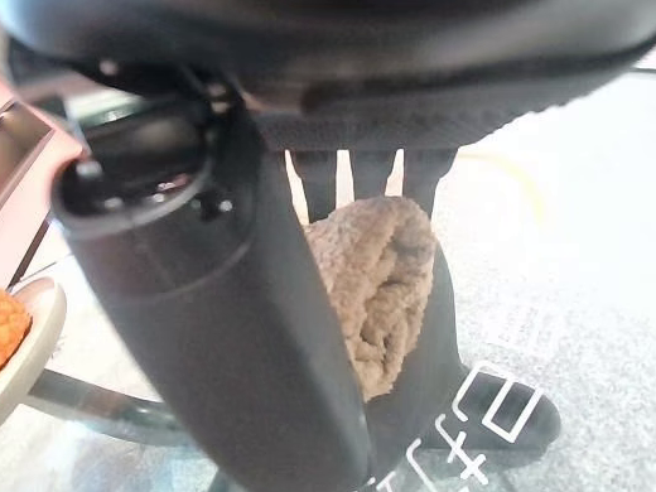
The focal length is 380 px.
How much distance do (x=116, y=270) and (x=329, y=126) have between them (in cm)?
4.0

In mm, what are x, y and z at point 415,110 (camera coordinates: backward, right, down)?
(-60, 14, -22)

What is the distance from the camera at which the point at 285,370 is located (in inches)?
2.67

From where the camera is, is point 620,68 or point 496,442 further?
point 496,442

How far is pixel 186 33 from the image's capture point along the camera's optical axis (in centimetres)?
4.7

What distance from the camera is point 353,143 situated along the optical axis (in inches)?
2.94

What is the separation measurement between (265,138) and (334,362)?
4.6 centimetres

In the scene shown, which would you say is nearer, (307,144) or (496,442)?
(307,144)

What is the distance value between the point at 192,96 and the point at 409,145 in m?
0.041

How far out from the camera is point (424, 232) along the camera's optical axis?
0.128 meters

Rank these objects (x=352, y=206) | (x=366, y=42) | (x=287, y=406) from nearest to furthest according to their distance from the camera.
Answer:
(x=366, y=42), (x=287, y=406), (x=352, y=206)

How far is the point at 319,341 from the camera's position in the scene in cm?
7.2

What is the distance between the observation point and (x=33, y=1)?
0.143ft

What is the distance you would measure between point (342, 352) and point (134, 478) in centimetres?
79.0

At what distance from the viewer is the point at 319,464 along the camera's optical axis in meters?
0.083

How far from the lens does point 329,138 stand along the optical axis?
73mm

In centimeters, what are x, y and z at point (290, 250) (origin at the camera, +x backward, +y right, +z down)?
(-6.5, -0.6, 0.1)

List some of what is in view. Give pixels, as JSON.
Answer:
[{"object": "cloth", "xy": [375, 274]}]
